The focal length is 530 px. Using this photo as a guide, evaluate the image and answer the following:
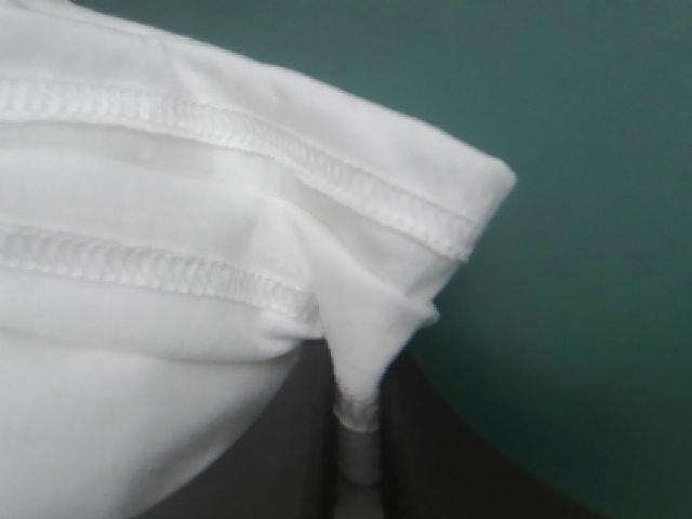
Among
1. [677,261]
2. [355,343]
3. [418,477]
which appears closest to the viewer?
[418,477]

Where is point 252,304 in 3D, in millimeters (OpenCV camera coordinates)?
(-21, 16, 119)

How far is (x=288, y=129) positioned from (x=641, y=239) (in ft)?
0.30

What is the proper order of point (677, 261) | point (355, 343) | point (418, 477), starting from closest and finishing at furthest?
1. point (418, 477)
2. point (355, 343)
3. point (677, 261)

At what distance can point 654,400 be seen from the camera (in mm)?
134

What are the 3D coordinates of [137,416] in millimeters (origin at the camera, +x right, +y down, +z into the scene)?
(-44, 39, 115)

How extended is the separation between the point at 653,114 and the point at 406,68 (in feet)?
0.21

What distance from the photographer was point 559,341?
5.38 inches

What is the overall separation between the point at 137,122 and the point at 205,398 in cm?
6.4

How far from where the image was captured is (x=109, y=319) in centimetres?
11.7

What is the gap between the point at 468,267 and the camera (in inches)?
5.49

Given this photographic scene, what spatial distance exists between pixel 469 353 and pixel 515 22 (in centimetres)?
8.8

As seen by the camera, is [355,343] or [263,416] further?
[355,343]

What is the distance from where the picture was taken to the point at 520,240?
5.53 inches

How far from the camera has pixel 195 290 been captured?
11.8 centimetres

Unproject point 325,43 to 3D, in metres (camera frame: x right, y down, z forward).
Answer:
(-0.005, -0.053, 0.148)

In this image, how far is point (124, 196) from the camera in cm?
12.1

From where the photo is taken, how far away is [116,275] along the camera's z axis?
0.12 meters

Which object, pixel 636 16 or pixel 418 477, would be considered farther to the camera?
pixel 636 16

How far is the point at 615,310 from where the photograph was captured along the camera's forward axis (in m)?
0.14

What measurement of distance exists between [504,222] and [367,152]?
0.05 m

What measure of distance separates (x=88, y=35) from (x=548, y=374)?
13.9 centimetres

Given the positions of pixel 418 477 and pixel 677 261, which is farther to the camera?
pixel 677 261
